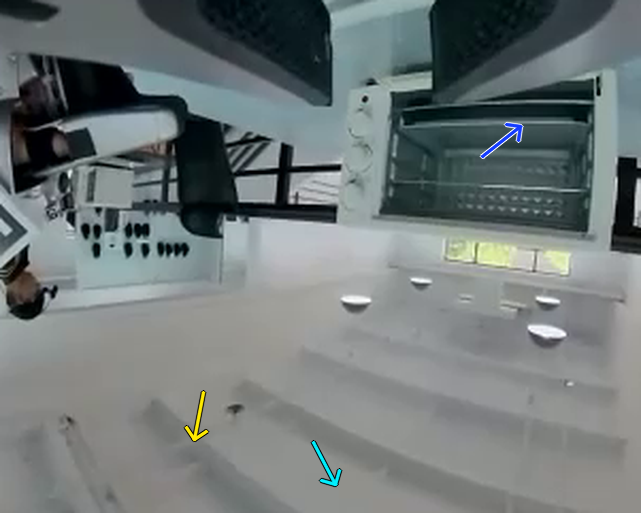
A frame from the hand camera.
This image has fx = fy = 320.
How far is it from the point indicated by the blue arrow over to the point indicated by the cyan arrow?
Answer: 366 cm
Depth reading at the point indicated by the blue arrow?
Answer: Depth: 43 cm.
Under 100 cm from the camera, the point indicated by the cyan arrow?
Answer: no
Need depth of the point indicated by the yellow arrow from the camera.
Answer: I'd say 337 cm.
